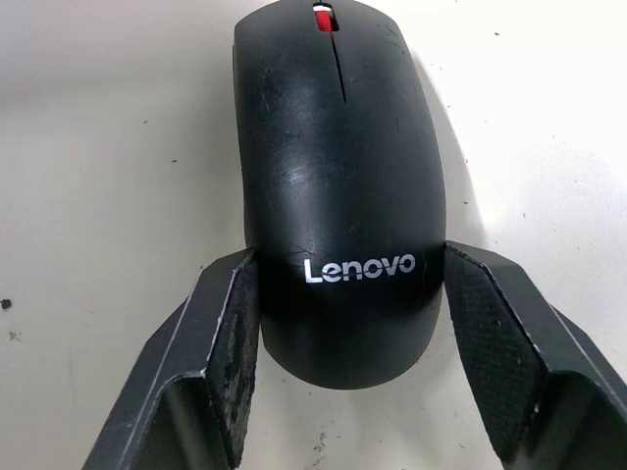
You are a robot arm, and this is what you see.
Which one is deeper in the image, point (454, 244) or point (575, 267)?
Point (575, 267).
What's the depth to point (325, 447)?
I'd say 10.4 centimetres.
I need to know: is point (473, 267) over 10 centimetres from the camera? (yes/no)
no
From the camera's point of view, is point (501, 437) or point (537, 207) farther away?
Point (537, 207) sits farther back.
Calculate the distance from point (575, 267) to point (302, 39).
I get 11.0 centimetres.
Point (501, 437) from point (325, 447), distance?
Around 5.2 centimetres.
What distance is point (302, 39) from the camera at?
Depth: 10.1 centimetres.
